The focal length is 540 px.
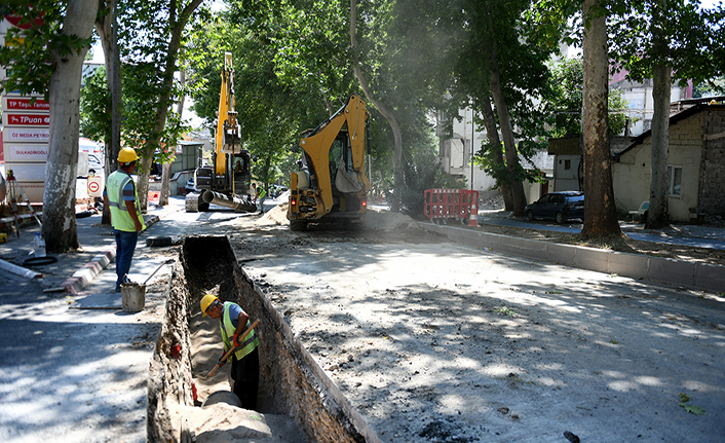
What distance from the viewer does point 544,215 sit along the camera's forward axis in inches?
888

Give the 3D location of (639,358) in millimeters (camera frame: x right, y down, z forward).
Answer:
(2447, 1207, 4754)

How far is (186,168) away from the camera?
48.0 meters

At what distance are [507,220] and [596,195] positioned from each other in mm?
10841

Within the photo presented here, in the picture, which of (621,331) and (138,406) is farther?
(621,331)

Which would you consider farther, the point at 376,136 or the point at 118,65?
the point at 376,136

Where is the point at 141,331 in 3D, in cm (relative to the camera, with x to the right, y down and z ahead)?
(-228, 113, 554)

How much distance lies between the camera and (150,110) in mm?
17656

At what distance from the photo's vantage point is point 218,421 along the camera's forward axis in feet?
17.4

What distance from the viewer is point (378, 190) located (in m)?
49.7

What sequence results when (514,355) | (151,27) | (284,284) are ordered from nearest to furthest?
(514,355), (284,284), (151,27)

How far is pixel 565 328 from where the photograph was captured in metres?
5.70

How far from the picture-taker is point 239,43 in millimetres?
31094

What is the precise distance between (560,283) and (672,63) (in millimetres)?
11063

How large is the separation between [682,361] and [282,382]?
416 cm

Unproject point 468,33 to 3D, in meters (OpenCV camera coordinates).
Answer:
(3.87, -6.84, 19.58)

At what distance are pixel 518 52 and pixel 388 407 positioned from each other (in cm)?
2000

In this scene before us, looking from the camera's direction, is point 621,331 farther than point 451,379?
Yes

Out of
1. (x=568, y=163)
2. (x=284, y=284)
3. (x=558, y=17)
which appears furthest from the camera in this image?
(x=568, y=163)

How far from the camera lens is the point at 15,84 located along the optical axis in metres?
9.30

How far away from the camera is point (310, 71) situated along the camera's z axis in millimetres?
24406

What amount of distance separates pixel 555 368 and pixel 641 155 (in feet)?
72.8

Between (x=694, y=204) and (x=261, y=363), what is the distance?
18753mm
